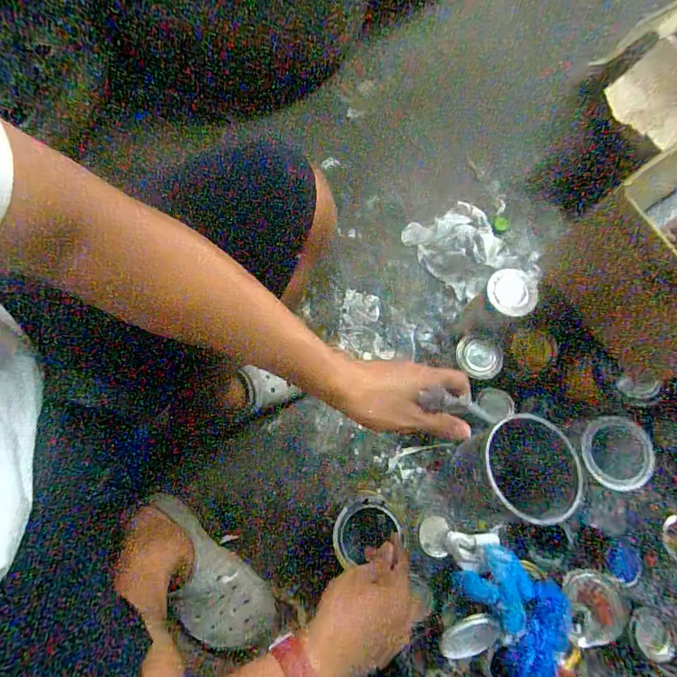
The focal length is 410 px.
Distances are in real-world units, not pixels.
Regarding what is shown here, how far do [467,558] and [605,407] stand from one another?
0.311m

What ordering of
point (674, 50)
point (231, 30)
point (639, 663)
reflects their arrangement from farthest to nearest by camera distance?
point (674, 50), point (639, 663), point (231, 30)

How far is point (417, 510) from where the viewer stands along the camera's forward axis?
0.676 m

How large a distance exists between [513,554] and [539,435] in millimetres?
184

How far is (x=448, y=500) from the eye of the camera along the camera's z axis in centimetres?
67.2

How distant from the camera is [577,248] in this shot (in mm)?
619

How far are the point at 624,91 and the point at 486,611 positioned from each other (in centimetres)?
89.5

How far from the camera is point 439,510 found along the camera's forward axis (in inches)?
26.22

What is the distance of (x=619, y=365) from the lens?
618 mm

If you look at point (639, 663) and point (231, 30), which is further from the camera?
point (639, 663)

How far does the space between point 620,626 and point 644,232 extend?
56.4 cm

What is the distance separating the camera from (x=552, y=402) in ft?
2.170

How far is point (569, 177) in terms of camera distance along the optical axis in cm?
78.7

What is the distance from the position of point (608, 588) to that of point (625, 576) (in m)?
0.035

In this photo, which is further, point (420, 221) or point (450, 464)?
point (420, 221)

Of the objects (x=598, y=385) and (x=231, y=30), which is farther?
(x=598, y=385)

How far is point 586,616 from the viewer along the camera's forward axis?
0.588 m

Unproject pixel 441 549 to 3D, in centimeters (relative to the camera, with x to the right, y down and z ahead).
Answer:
(15.9, 32.5, 63.3)

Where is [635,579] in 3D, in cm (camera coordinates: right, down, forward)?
(44.5, 36.0, 61.5)

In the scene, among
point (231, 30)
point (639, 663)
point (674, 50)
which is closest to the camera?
point (231, 30)

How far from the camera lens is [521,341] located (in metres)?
0.665

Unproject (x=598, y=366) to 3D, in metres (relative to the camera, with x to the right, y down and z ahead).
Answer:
(0.401, 0.043, 0.632)

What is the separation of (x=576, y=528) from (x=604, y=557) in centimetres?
5.9
